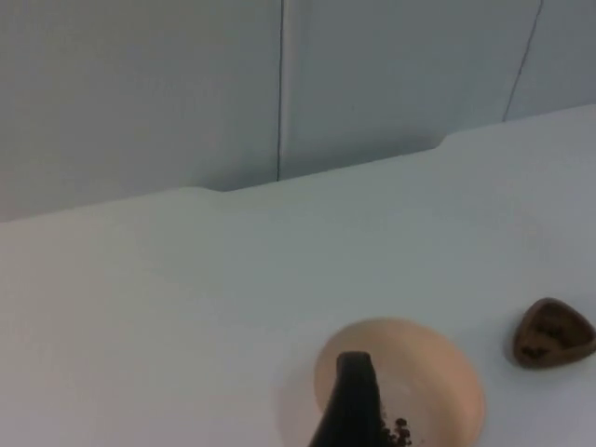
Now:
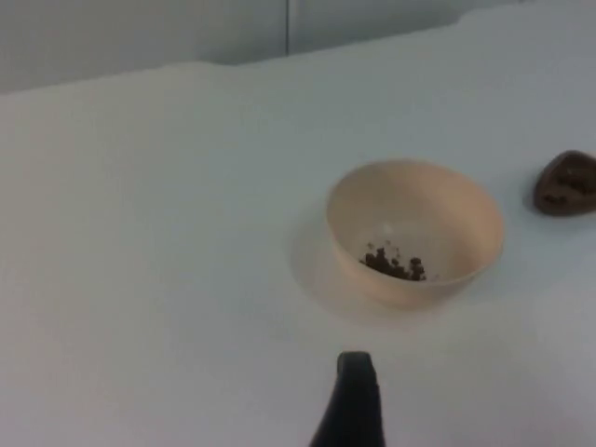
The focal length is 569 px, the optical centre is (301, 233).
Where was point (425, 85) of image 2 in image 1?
[407, 219]
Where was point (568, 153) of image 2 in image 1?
[545, 301]
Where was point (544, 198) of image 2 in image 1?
[522, 350]
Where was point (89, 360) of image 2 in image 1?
out of view
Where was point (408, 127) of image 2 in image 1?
[392, 265]
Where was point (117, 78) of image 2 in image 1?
[112, 211]
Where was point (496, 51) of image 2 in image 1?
[475, 183]
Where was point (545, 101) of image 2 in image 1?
[522, 239]
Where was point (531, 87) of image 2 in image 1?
[508, 222]
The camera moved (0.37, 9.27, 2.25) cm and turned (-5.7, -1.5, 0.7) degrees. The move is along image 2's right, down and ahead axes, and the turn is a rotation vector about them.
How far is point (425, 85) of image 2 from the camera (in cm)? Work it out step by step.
Match in image 1: (407, 219)
Lens distortion: small
With the camera's turn undone = (407, 219) rotated by (5.7, 1.5, -0.7) degrees = (423, 160)
Shift in y = 160 - 85 = 75 px
Pixels from centre = 160 - 233 = -73 px
Depth = (focal length * move down - pixels from centre * move ahead) / shift = (569 * 9.27 - (-73) * 2.25) / 75 = (5274.63 - (-164.25)) / 75 = 5438.88 / 75 = 72.5 cm
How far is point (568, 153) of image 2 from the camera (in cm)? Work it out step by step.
Match in image 1: (545, 301)
Lens distortion: small
With the camera's turn undone = (545, 301) rotated by (5.7, 1.5, -0.7) degrees = (562, 241)
Shift in y = 241 - 153 = 88 px
Pixels from centre = 241 - 233 = 8 px
Depth = (focal length * move down - pixels from centre * move ahead) / shift = (569 * 9.27 - 8 * 2.25) / 88 = (5274.63 - 18) / 88 = 5256.63 / 88 = 59.7 cm
